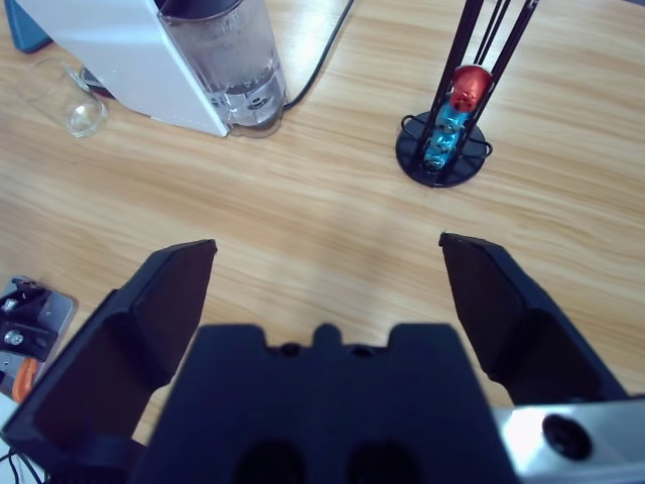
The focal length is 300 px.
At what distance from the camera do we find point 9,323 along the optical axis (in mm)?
322

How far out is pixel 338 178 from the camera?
0.388 metres

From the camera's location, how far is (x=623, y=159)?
1.194ft

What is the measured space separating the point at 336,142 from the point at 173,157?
0.226m

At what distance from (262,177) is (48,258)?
0.302 m

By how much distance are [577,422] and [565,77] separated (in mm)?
531

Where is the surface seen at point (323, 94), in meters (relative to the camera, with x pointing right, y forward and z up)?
(-0.010, 0.425, 0.229)

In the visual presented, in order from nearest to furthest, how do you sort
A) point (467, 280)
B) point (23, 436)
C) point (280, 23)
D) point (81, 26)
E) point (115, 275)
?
point (23, 436), point (467, 280), point (81, 26), point (115, 275), point (280, 23)

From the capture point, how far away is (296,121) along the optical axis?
41.6 cm

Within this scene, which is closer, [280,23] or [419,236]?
[419,236]

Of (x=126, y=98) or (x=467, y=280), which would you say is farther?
(x=126, y=98)

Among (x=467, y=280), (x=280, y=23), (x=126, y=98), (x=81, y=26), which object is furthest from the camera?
(x=280, y=23)

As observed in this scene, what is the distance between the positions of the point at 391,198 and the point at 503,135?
0.555 feet

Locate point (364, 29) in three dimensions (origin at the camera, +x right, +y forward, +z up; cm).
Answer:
(5.1, 45.0, 34.2)

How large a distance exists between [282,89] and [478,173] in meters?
0.272

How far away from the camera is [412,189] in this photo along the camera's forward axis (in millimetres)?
376

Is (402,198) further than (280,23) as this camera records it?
No

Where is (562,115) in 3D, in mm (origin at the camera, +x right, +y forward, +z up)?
(305, 386, 184)

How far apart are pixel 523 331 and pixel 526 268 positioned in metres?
0.316

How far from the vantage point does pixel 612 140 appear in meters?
0.372

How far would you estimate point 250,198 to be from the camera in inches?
15.37

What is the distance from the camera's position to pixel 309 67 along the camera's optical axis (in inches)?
17.30

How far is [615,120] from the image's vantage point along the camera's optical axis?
14.90 inches
